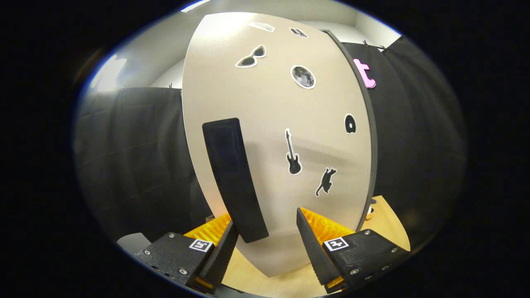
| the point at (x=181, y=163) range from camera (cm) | 91.2 |
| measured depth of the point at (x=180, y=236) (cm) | 6.6 |
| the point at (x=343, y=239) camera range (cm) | 6.4 |
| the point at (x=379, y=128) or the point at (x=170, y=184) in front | point at (x=379, y=128) |
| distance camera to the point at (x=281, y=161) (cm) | 14.5 |
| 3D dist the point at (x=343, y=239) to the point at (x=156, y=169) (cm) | 111.4 |
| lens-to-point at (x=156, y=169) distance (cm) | 74.2 |
